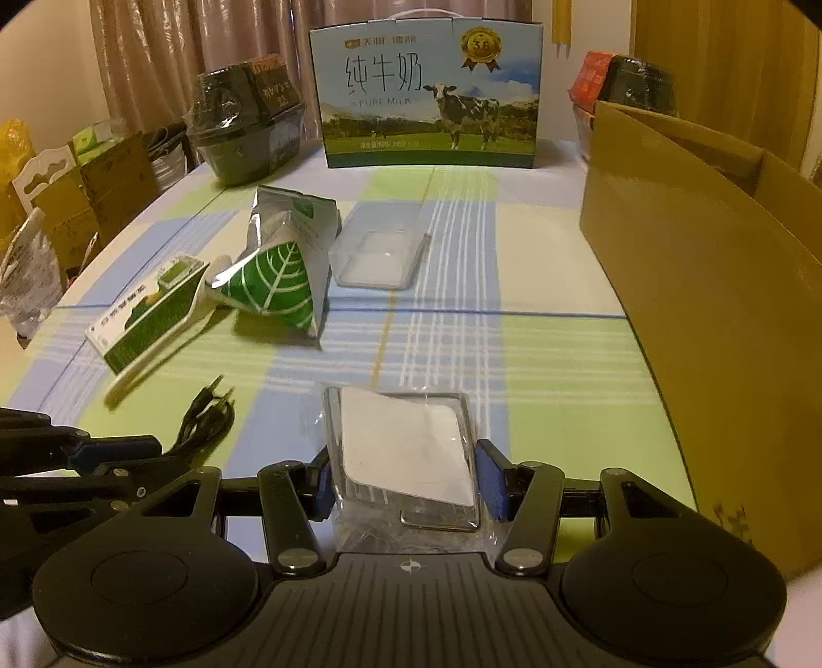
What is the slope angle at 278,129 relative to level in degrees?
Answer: Roughly 74 deg.
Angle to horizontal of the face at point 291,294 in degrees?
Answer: Roughly 43 deg.
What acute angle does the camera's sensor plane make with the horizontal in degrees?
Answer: Roughly 45 deg.
